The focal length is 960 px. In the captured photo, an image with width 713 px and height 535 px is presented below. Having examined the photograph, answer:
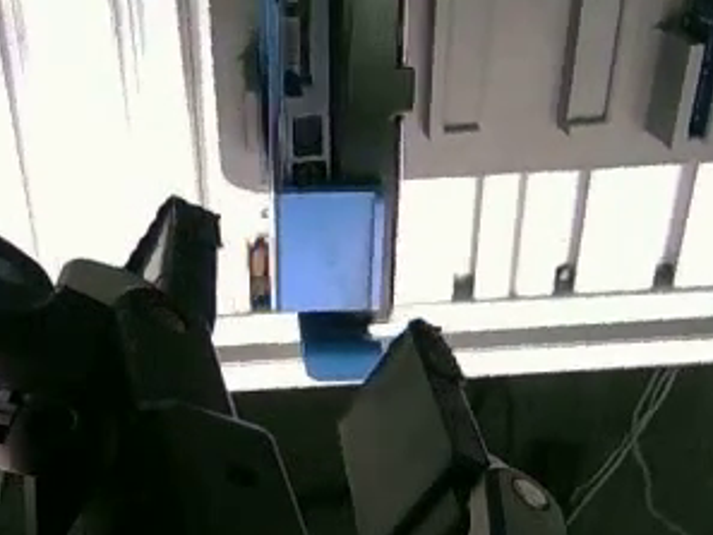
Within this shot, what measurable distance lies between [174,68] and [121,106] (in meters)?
0.023

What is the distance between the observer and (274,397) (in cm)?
138.0

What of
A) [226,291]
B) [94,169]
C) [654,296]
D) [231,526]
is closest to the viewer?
[231,526]

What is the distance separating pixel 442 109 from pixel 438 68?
15 mm

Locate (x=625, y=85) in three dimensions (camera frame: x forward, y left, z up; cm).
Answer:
(34.0, -8.9, 6.0)

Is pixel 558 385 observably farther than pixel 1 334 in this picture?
Yes

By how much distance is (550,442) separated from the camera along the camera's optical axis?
4.957 ft

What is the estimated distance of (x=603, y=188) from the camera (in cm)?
37.1

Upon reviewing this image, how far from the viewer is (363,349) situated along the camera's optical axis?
0.648ft

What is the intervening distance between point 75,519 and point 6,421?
0.045ft

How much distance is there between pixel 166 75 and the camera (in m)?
0.330

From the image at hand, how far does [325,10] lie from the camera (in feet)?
0.571

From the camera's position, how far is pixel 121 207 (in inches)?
13.74

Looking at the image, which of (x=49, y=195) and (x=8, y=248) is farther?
(x=49, y=195)

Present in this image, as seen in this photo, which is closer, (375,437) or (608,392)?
(375,437)

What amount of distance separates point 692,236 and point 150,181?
0.208 m

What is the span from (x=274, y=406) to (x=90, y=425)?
51.01 inches

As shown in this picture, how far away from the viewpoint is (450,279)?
0.381 metres

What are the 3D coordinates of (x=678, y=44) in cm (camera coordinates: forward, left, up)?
(32.8, -10.2, 7.1)

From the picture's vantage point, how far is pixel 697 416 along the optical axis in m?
1.531

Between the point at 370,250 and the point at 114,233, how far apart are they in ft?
0.618

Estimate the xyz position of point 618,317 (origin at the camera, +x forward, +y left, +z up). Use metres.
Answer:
(0.403, -0.105, -0.022)

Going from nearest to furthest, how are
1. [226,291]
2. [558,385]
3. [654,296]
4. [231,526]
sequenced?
[231,526] → [226,291] → [654,296] → [558,385]
